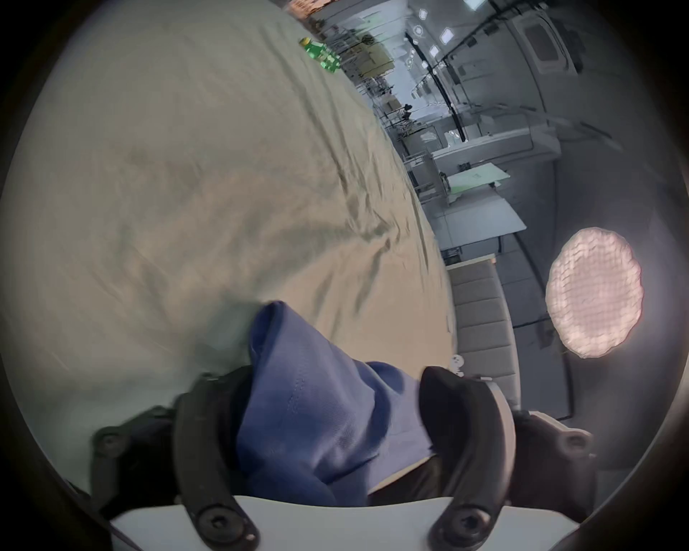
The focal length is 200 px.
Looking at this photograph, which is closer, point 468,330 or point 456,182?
point 468,330

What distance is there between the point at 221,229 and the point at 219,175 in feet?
0.123

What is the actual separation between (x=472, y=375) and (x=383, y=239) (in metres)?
0.993

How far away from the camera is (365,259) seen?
251 millimetres

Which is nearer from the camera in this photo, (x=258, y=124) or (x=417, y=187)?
(x=258, y=124)

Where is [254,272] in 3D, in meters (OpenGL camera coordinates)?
(-0.054, 0.003, -0.115)

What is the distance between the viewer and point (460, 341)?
3.328 feet

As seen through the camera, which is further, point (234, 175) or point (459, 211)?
point (459, 211)

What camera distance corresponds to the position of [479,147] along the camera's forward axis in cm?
415.0

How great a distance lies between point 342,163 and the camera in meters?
0.255

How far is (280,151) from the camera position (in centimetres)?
15.4

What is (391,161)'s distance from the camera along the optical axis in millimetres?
612

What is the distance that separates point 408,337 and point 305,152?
31.5 cm

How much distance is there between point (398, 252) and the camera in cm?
37.5

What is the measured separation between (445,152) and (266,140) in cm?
630.5

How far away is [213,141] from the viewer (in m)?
0.099

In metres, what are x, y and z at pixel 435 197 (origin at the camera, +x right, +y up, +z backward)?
(1.742, 1.518, -3.496)

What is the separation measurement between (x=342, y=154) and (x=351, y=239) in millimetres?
143

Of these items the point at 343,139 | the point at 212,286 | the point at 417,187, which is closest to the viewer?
the point at 212,286

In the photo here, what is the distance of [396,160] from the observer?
73.6 centimetres

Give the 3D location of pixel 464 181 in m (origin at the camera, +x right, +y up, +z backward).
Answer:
(2.463, 1.970, -3.475)

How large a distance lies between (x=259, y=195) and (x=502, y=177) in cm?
457.5

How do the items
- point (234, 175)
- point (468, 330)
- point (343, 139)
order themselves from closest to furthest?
point (234, 175) → point (343, 139) → point (468, 330)
